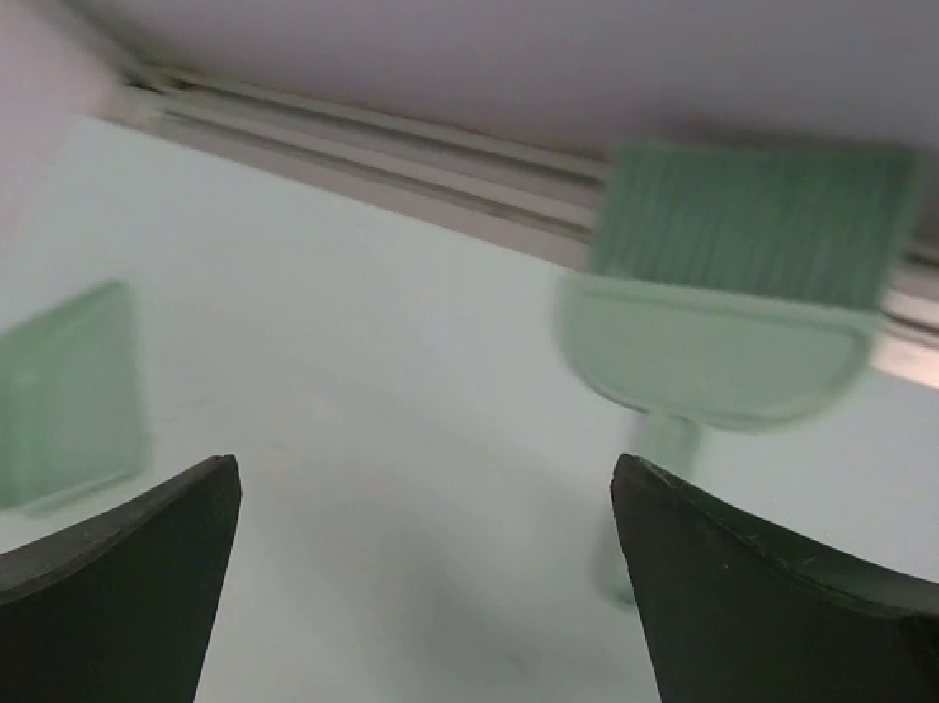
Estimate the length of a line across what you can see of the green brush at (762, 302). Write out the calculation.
True size ≈ 12.1 cm
Endpoints: (594, 246), (873, 339)
Size in pixels = √((873 - 594)² + (339 - 246)²) = 294 px
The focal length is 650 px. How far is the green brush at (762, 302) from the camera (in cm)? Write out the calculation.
Depth = focal length · true size / size in pixels = 650 · 12.1 / 294 = 26.8 cm
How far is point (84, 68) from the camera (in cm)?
51.8
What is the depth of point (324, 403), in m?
0.34
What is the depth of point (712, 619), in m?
0.10
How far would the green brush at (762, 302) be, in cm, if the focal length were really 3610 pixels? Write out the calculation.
Depth = focal length · true size / size in pixels = 3610 · 12.1 / 294 = 148.6 cm
